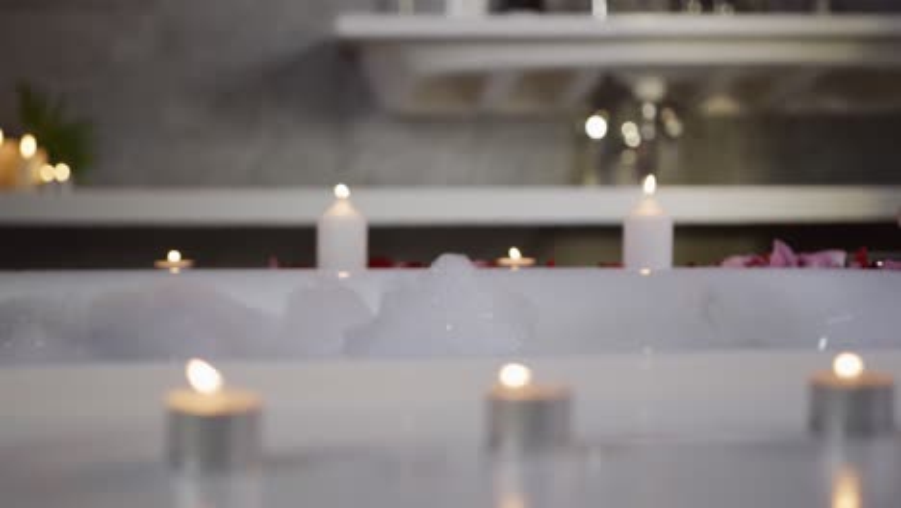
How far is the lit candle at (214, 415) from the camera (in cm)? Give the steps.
Endpoints: (203, 359), (203, 471)
True size ≈ 6.5 cm
Size in the image = 471 - 359 = 112 px
Focal length ≈ 1470 px
Depth = focal length × true size / size in the image = 1470 × 6.5 / 112 = 85.3 cm
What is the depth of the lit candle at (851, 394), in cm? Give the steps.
Endpoints: (808, 394), (895, 394)
True size ≈ 5.7 cm
Size in the image = 895 - 808 = 87 px
Depth = focal length × true size / size in the image = 1470 × 5.7 / 87 = 96.3 cm
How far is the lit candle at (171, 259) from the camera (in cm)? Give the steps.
Endpoints: (154, 265), (193, 262)
True size ≈ 5.4 cm
Size in the image = √((193 - 154)² + (265 - 262)²) = 39 px
Depth = focal length × true size / size in the image = 1470 × 5.4 / 39 = 203.5 cm
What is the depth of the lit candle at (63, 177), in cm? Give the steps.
Endpoints: (61, 162), (66, 190)
True size ≈ 6.2 cm
Size in the image = √((66 - 61)² + (190 - 162)²) = 28 px
Depth = focal length × true size / size in the image = 1470 × 6.2 / 28 = 325.5 cm
